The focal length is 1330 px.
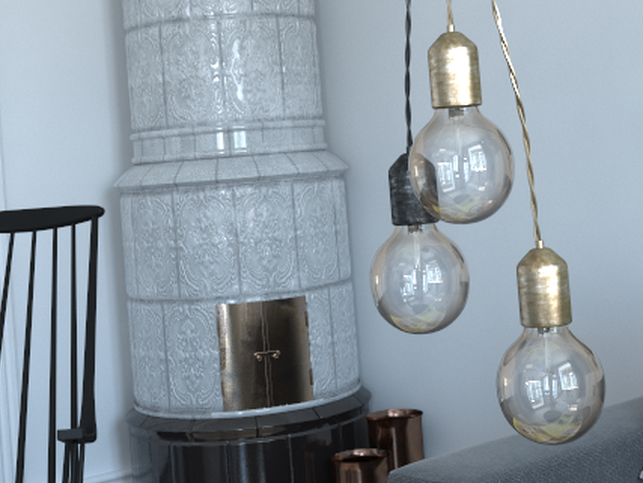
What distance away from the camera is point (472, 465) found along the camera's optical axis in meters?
2.44

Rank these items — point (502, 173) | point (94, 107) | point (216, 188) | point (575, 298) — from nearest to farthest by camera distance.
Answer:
point (502, 173) → point (575, 298) → point (216, 188) → point (94, 107)

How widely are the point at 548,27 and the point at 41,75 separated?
1624mm

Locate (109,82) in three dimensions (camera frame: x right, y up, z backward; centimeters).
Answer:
(-69, 52, -433)

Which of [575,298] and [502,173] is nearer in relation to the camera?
[502,173]

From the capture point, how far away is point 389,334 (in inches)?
165

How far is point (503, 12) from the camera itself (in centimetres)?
368

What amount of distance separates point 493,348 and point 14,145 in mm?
1589

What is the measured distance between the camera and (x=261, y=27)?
3923 millimetres

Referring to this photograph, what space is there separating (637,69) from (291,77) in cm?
111

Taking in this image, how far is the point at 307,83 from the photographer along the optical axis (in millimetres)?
4053

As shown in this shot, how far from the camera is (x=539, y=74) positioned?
361cm

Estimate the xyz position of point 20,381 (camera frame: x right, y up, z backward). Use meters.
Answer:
(-0.92, -0.42, -4.14)

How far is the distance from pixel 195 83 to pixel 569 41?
3.66 ft

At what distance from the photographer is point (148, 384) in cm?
404

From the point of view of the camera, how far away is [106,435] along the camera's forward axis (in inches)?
171

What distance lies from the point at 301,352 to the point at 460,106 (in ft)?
10.1

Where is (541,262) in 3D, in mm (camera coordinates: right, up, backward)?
(149, -14, -901)

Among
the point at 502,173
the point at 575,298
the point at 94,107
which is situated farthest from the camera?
the point at 94,107

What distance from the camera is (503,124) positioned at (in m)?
3.73

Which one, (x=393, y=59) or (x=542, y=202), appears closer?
(x=542, y=202)

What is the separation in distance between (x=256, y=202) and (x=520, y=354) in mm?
3002
